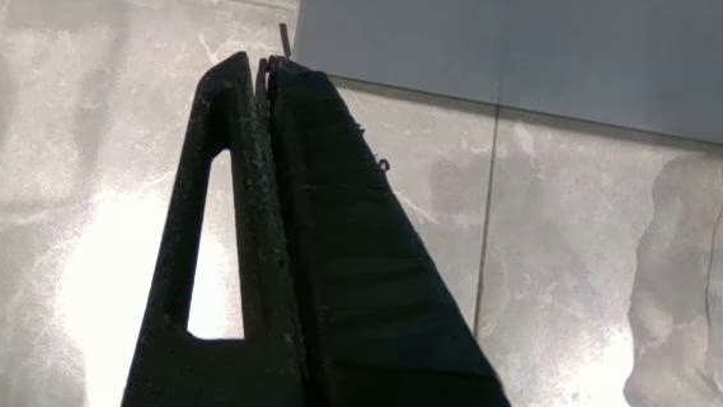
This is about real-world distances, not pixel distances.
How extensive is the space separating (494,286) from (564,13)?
0.878 ft

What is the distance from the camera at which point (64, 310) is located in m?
0.720

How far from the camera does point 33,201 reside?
0.734 meters

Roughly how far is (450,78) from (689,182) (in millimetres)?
251

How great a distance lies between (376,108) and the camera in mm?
798

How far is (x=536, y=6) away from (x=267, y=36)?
28.9 centimetres

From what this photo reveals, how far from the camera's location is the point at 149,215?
2.471 feet

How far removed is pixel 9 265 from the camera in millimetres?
719

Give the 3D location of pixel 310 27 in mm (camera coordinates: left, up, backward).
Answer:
(45, 149, -686)

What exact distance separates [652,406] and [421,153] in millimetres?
290

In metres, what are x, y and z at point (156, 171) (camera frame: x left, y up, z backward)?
(0.196, 0.031, -0.760)

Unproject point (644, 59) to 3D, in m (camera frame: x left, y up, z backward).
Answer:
(-0.212, 0.113, -0.672)

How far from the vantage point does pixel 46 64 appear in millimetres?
761

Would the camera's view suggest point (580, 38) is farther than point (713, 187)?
No

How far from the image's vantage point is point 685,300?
0.806m

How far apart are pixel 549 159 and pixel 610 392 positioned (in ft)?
0.685

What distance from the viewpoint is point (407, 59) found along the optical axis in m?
0.721

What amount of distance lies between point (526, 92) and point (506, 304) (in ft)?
0.621

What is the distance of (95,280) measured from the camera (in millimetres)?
729
